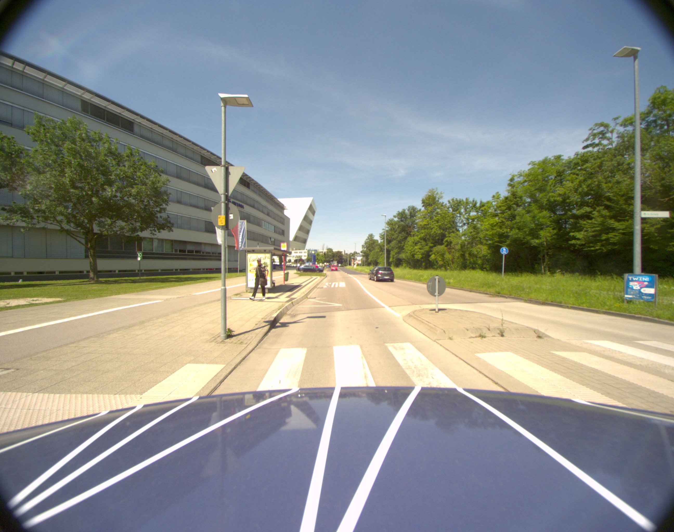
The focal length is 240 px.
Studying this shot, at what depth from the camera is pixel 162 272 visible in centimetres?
2978

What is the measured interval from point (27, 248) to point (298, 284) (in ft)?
78.6

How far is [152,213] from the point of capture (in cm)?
1726

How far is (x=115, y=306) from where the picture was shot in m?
8.66

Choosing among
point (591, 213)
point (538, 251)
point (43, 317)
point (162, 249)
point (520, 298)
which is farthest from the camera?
point (162, 249)

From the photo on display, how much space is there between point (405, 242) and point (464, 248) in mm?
30361

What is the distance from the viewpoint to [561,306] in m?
9.31

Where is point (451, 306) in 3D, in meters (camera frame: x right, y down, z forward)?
(4.57, 1.54, 9.58)

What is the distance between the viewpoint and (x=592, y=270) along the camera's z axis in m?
18.9

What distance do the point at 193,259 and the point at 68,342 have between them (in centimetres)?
3272

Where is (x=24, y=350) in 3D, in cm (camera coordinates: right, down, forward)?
(-581, 152, 439)

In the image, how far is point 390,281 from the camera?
2289 cm

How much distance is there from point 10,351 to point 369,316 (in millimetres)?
7893

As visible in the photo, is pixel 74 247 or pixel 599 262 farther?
pixel 74 247

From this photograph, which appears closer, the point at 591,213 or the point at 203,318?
the point at 203,318

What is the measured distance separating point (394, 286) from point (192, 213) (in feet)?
98.3

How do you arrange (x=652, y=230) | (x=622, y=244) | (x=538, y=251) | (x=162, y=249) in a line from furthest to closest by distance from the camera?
1. (x=162, y=249)
2. (x=538, y=251)
3. (x=622, y=244)
4. (x=652, y=230)

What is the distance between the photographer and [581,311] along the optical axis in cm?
846

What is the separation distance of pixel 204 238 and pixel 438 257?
3769cm

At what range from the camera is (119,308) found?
27.3 feet

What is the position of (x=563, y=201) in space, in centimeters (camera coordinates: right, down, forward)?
(1748, -516, 1836)

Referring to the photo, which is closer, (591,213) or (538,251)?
(591,213)

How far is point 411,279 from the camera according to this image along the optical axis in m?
23.0
